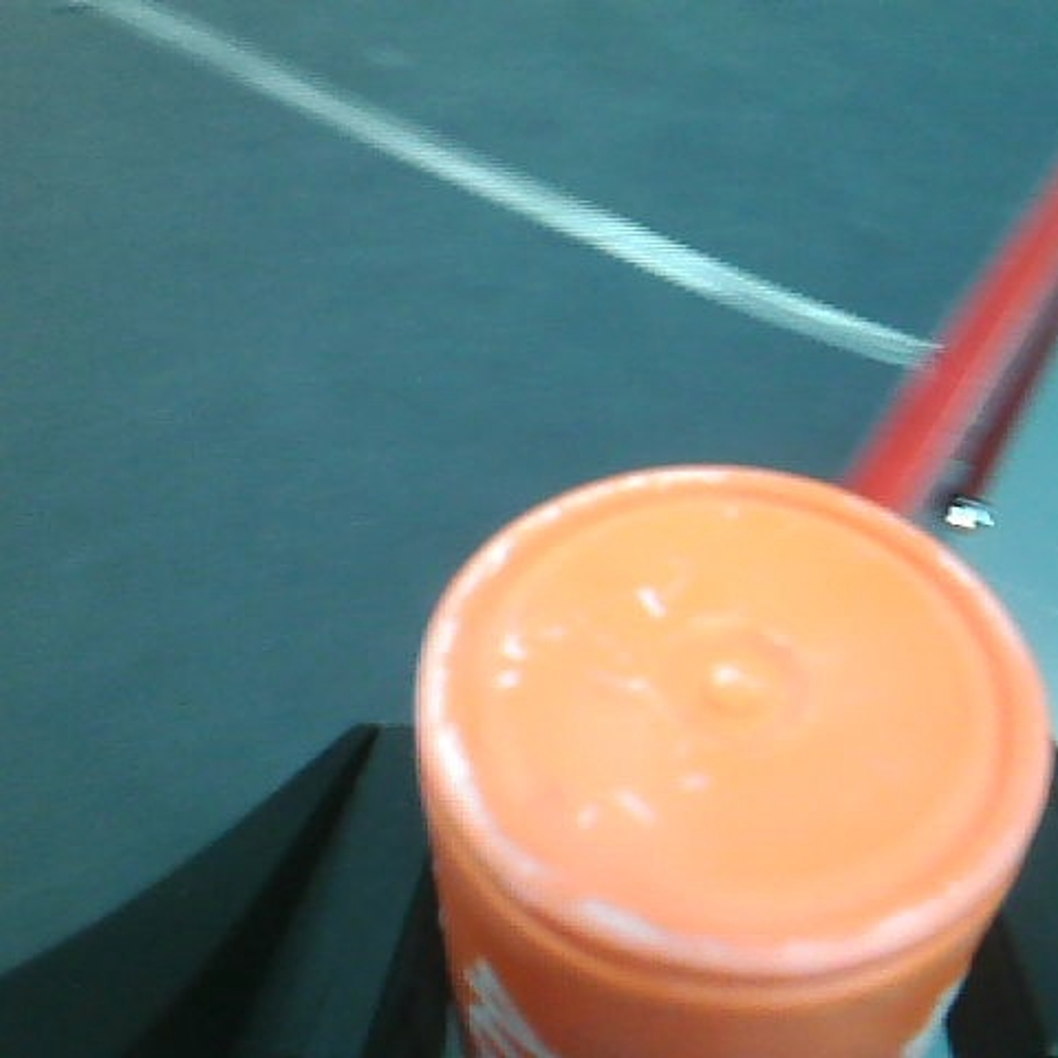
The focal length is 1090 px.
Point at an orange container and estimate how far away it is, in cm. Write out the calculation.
Location: (735, 739)
Endpoints: (419, 762), (1050, 762)
Apparent size = 1050 − 419 = 631 px
Real size ≈ 4.8 cm
Depth = focal length × real size ÷ apparent size = 1090 × 4.8 ÷ 631 = 8.3 cm
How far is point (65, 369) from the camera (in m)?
0.53
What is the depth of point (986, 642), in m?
0.09
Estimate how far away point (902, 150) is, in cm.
74.7
